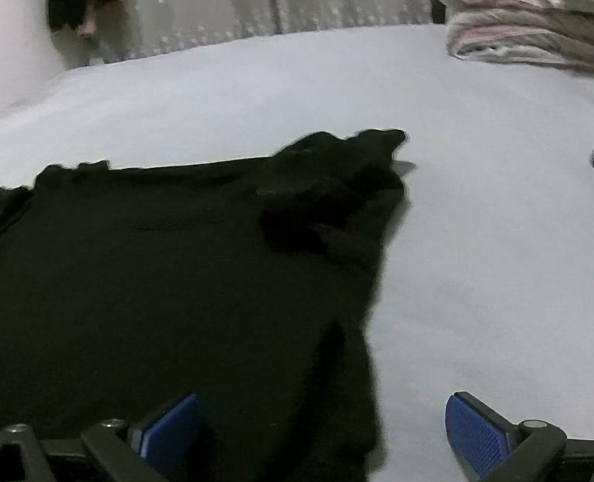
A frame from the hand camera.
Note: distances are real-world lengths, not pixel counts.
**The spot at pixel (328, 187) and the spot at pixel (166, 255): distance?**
11.1 centimeters

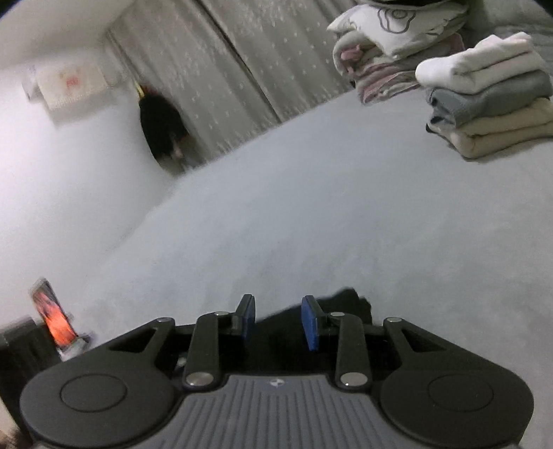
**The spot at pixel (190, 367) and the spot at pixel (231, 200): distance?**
63.5 centimeters

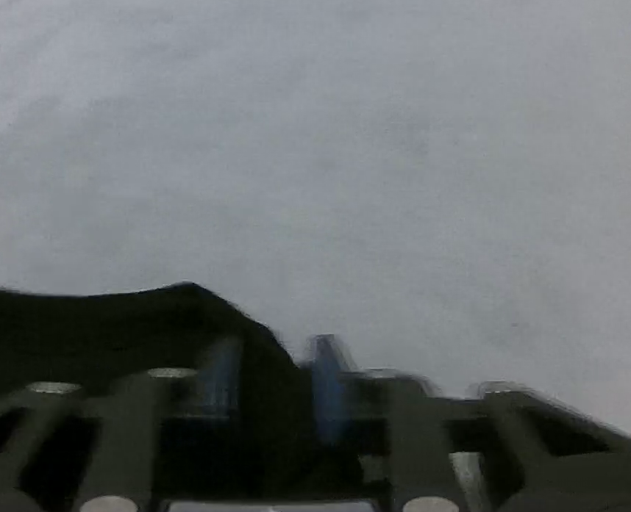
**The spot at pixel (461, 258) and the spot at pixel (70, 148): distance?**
18.8 centimeters

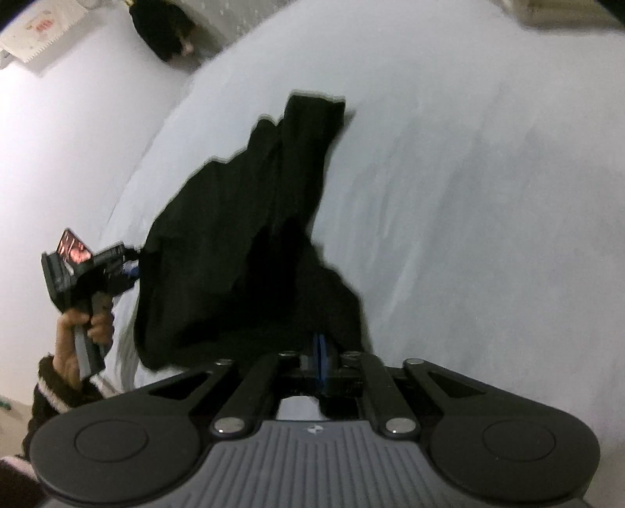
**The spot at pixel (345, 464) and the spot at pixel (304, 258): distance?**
17.1 centimeters

